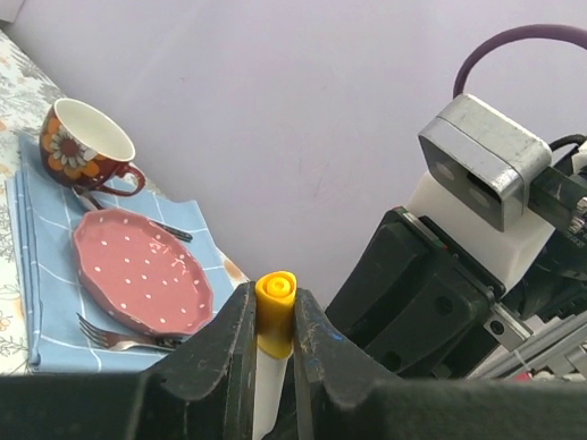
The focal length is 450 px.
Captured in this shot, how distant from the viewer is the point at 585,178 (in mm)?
151

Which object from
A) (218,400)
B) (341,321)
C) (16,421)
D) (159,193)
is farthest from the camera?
(159,193)

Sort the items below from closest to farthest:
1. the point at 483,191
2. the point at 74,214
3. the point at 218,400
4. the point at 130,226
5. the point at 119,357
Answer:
the point at 218,400, the point at 483,191, the point at 119,357, the point at 74,214, the point at 130,226

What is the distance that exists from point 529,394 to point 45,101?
79.0 centimetres

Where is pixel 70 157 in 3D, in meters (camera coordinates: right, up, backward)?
(-0.265, 0.075, -0.523)

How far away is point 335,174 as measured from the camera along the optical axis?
2.462ft

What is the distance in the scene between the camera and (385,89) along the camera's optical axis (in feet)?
2.313

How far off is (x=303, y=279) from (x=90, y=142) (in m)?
0.418

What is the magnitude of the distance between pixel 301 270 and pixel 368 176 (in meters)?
0.204

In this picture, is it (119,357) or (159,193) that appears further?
(159,193)

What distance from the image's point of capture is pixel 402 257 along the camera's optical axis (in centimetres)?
18.9

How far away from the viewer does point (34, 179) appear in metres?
0.524

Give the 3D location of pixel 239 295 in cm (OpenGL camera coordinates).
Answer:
(-1.6, -2.3, -13.2)

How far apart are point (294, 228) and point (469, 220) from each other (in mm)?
601

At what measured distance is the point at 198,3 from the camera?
0.728m

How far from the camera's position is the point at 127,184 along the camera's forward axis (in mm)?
657

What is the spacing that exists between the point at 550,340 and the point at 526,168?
28.46 inches

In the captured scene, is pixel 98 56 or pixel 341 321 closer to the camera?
pixel 341 321

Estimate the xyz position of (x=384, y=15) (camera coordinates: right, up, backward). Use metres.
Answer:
(0.135, 0.305, -0.682)

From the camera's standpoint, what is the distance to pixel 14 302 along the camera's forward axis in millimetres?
392

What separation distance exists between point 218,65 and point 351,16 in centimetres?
22.4

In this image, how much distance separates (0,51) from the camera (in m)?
0.691

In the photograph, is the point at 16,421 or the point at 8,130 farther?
the point at 8,130
